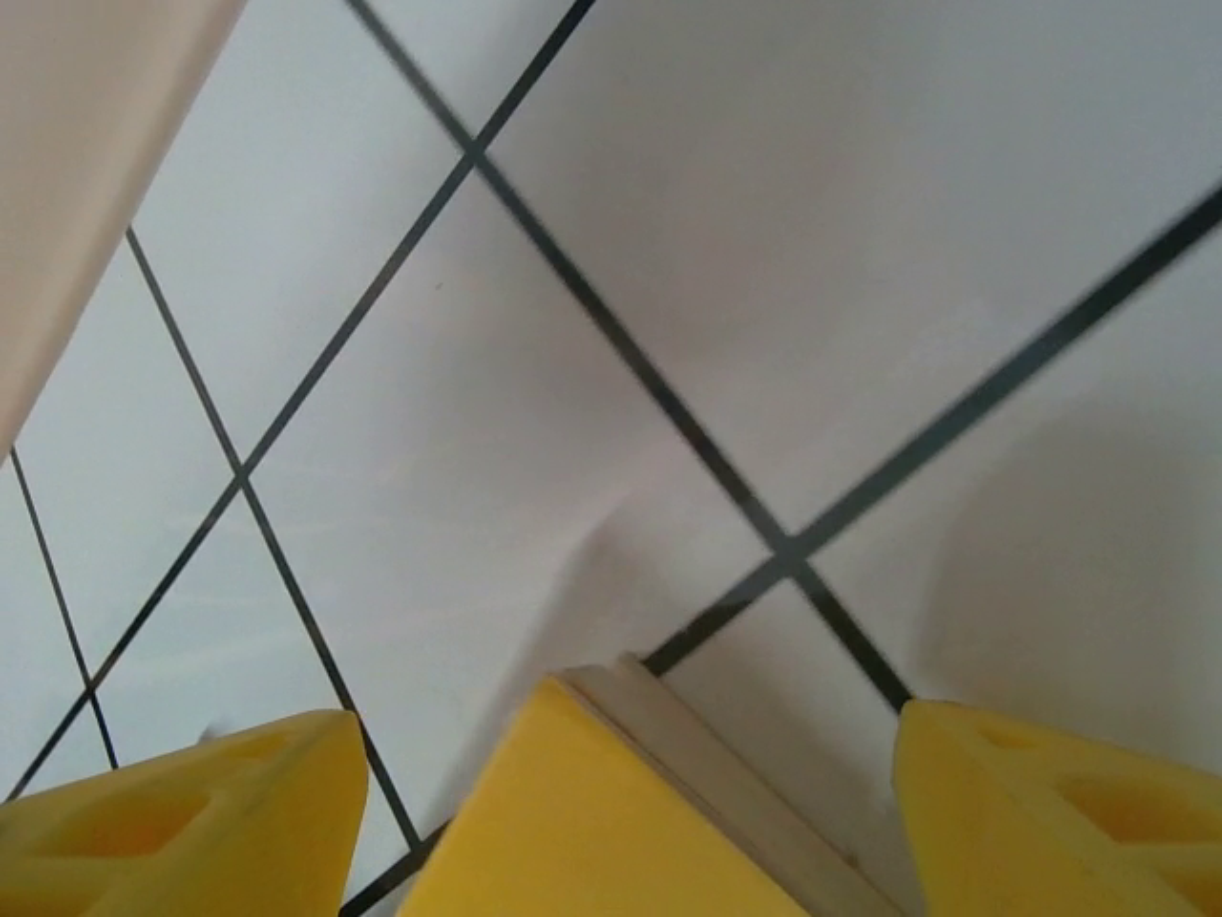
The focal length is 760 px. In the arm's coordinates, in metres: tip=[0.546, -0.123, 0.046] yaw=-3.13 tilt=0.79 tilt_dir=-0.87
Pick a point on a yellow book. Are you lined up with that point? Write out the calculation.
Yellow book: pixel (608, 807)
Going straight down, the gripper lands at: (726, 704)
Error right in the picture ≈ -0.010 m
Error up in the picture ≈ -0.013 m
Picture right, in the arm's axes = (cos(yaw), sin(yaw)) = (cos(-3.13), sin(-3.13)) = (-1.000, -0.012)
Picture up, in the arm's axes = (-sin(yaw), cos(yaw)) = (0.012, -1.000)
Move = error right × picture right + error up × picture up = -0.010 × (-1.000, -0.012) + (-0.013) × (0.012, -1.000) = (0.010, 0.013) m
New position = tip + move = (0.546, -0.123) + (0.010, 0.013) = (0.556, -0.110) m
Length of the move = √(0.010² + 0.013²) = 0.016 m
Lined up (within 0.02 m)? 0.016 < 0.02, so yes
